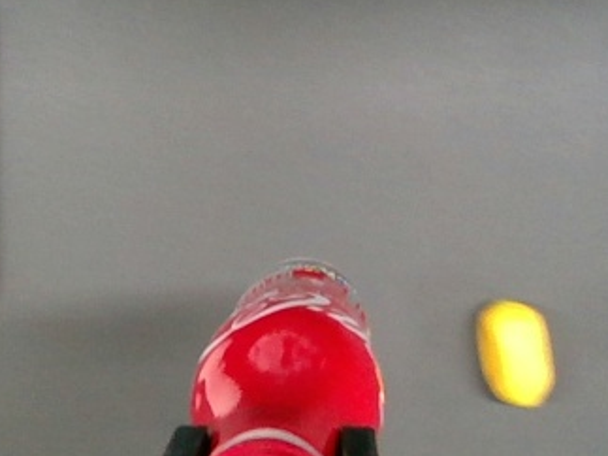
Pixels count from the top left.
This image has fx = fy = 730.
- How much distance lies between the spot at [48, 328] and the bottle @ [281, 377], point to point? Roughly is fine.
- 19 inches
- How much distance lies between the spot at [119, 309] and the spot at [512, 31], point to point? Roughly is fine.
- 15 inches
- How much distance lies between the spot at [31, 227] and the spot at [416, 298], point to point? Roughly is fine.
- 12 inches
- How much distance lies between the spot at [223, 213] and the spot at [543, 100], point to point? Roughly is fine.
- 10 inches
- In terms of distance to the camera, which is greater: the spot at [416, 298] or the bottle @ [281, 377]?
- the spot at [416, 298]
